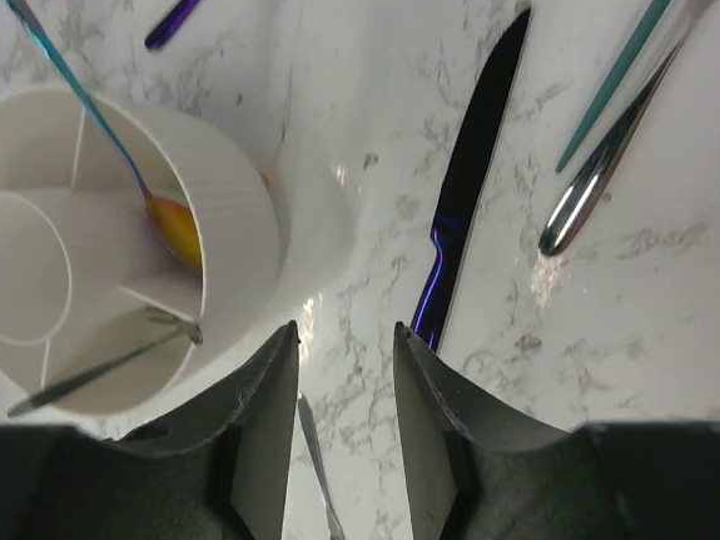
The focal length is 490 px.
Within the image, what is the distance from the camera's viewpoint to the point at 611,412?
0.254 meters

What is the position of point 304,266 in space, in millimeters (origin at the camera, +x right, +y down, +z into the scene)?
(-32, -2, 285)

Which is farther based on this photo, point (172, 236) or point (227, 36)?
point (227, 36)

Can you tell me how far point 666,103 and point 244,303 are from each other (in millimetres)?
215

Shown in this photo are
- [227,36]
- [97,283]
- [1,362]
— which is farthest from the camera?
[227,36]

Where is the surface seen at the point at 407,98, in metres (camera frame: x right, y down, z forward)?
(0.024, -0.089, 0.253)

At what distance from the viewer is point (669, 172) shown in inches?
8.95

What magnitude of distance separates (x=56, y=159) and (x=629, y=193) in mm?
292

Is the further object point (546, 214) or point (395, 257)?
point (395, 257)

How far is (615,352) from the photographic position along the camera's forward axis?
0.248m

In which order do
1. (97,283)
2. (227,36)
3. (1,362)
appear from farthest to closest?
(227,36)
(1,362)
(97,283)

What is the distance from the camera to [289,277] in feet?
0.948

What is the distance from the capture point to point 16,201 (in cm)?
19.0

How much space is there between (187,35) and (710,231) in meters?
0.292

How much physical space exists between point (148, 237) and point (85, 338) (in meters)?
0.055

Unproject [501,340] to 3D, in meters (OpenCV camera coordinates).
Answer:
(0.075, 0.037, 0.262)

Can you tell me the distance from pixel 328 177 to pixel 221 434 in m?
0.213

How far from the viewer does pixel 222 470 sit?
63mm

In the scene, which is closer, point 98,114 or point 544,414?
point 98,114

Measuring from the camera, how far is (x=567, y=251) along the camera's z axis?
245 mm

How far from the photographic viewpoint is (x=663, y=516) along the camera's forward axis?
31mm

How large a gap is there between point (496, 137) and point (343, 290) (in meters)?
0.115

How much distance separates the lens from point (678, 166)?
0.226m
